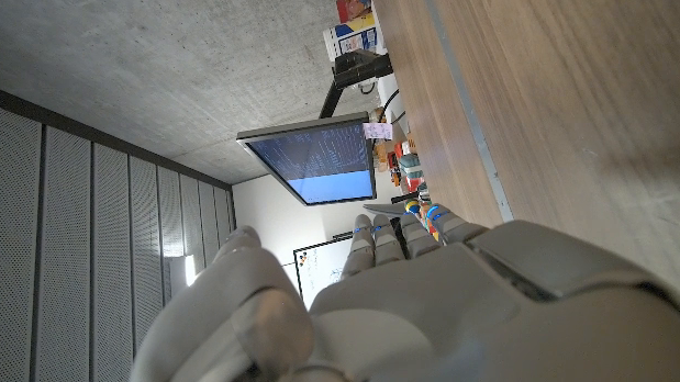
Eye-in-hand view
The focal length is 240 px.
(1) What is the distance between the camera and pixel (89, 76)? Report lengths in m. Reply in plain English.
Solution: The depth is 1.099 m.
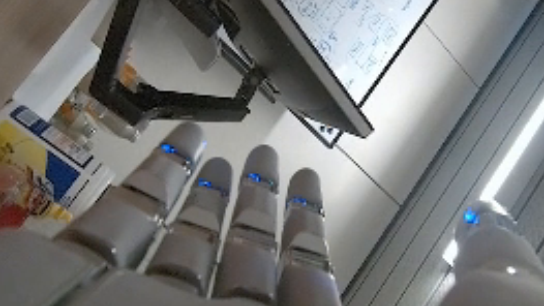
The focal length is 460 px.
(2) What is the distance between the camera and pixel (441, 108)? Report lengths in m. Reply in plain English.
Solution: The depth is 2.693 m.
